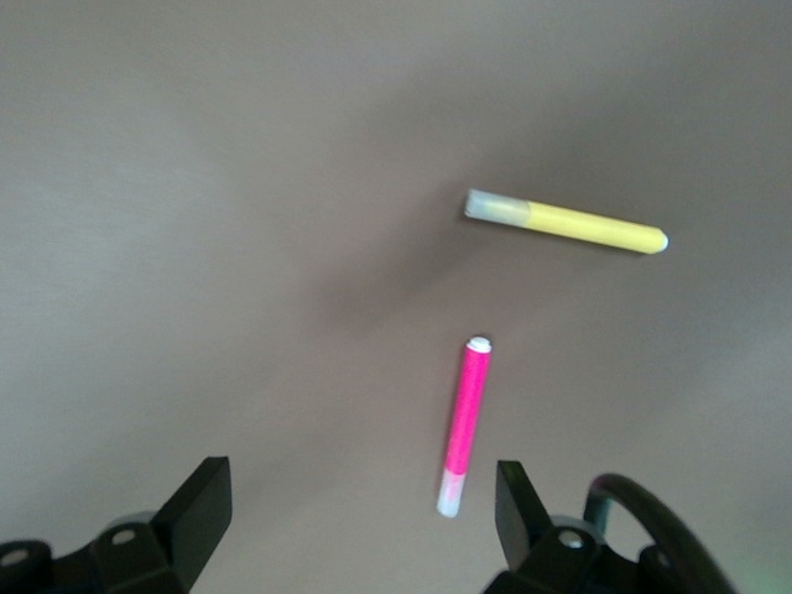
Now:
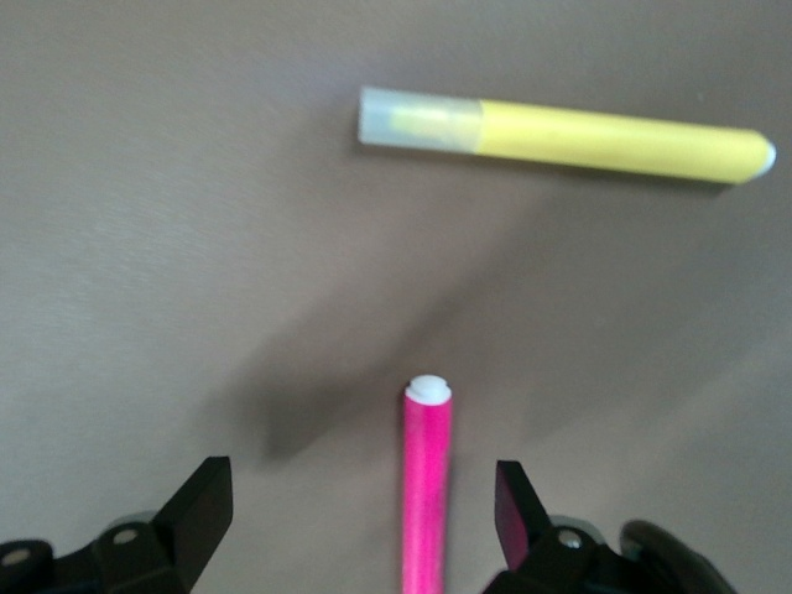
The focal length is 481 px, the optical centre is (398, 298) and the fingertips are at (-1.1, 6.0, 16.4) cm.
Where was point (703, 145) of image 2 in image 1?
[634, 234]
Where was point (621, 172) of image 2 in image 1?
[594, 241]
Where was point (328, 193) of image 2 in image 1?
[442, 237]
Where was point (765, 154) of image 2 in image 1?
[663, 241]
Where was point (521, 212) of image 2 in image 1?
[541, 257]
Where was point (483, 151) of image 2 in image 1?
[527, 226]
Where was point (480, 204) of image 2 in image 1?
[521, 251]
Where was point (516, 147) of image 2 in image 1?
[544, 227]
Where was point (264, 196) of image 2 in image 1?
[408, 234]
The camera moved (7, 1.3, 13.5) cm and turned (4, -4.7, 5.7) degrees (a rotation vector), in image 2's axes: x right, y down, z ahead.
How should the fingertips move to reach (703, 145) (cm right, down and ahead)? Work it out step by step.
Match in image 1: (634, 234)
Lens distortion: small
Corrected for the turn = (634, 234) rotated by (-4, 4.7, -5.7) degrees = (676, 240)
Shift in y = 240 - 145 = 95 px
Pixels from centre = 240 - 298 = -58 px
Depth = (focal length * move down - pixels from centre * move ahead) / shift = (481 * 1.3 - (-58) * 13.5) / 95 = (625.3 - (-783)) / 95 = 1408.3 / 95 = 14.8 cm
Right of the camera = (x - centre x) * depth / focal length = (703 - 398) * 14.8 / 481 = 9.4 cm
Down from the camera = (y - centre y) * depth / focal length = (145 - 298) * 14.8 / 481 = -4.7 cm
From the fingertips = (right, down, depth) - fingertips = (9.4, -4.7, 14.8) - (-1.1, 6.0, 16.4) = (10.5, -10.7, -1.6) cm
Between the fingers? no
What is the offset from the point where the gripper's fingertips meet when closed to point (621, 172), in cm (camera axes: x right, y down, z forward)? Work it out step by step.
Match in image 1: (594, 241)
Lens distortion: small
Corrected for the turn = (594, 241) rotated by (-4, 4.7, -5.7) degrees = (635, 252)
Shift in y = 252 - 172 = 80 px
Pixels from centre = 252 - 298 = -46 px
Depth = (focal length * move down - pixels from centre * move ahead) / shift = (481 * 1.3 - (-46) * 13.5) / 80 = (625.3 - (-621)) / 80 = 1246.3 / 80 = 15.6 cm
Right of the camera = (x - centre x) * depth / focal length = (621 - 398) * 15.6 / 481 = 7.2 cm
Down from the camera = (y - centre y) * depth / focal length = (172 - 298) * 15.6 / 481 = -4.1 cm
From the fingertips = (right, down, depth) - fingertips = (7.2, -4.1, 15.6) - (-1.1, 6.0, 16.4) = (8.3, -10.1, -0.8) cm
Between the fingers? no
